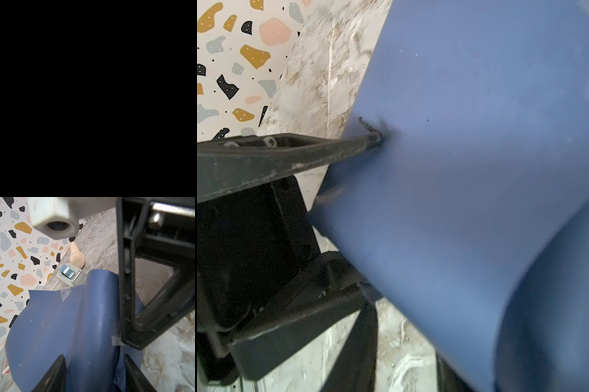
For the next grasp on the paper at 508,105, shift left or shift right?
=> right
What's the along-axis gap between the gripper tips and the paper at 508,105, in centimetres?
=> ~1.1 cm
Point the gripper at the paper at 508,105: going by the camera picture, up or down?
=> up
